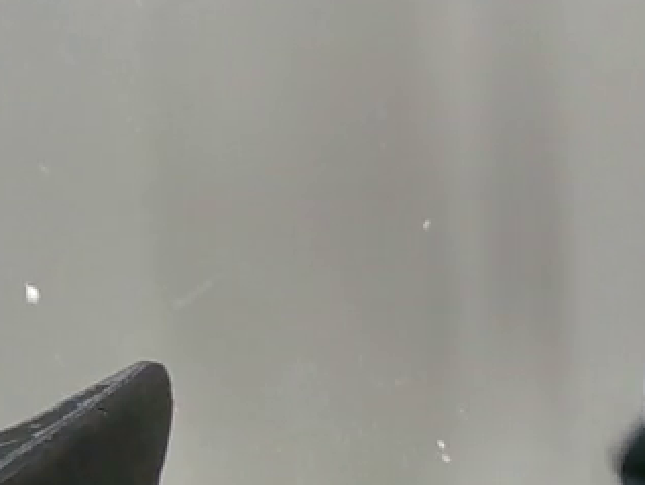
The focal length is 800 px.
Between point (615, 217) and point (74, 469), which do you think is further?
point (615, 217)

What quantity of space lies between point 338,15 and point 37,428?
244 mm

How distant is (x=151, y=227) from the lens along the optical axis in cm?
33.8

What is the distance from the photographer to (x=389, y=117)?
0.313 meters

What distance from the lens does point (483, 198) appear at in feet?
0.988

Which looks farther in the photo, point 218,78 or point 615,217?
point 218,78

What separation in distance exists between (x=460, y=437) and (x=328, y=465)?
0.175 ft

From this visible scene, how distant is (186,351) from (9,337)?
80 millimetres

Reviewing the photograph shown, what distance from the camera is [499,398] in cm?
29.4

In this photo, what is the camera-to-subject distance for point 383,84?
1.034 feet

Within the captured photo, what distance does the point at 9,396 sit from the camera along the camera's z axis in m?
0.351

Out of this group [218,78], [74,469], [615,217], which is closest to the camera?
[74,469]

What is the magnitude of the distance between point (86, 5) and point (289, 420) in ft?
0.636

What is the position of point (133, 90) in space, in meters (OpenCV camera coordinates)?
(-0.077, -0.062, 0.345)

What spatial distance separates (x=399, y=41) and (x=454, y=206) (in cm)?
6.9

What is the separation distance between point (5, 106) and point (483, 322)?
22.3 centimetres

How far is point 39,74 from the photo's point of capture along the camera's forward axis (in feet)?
1.174

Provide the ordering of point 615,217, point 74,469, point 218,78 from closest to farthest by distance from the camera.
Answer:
point 74,469, point 615,217, point 218,78

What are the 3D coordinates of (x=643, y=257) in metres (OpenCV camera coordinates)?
(0.119, 0.006, 0.283)

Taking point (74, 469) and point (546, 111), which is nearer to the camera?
point (74, 469)

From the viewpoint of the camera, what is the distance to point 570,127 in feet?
0.963

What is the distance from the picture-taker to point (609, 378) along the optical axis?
0.929 ft

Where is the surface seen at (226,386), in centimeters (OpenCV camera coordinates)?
(-3.7, 5.8, 32.4)
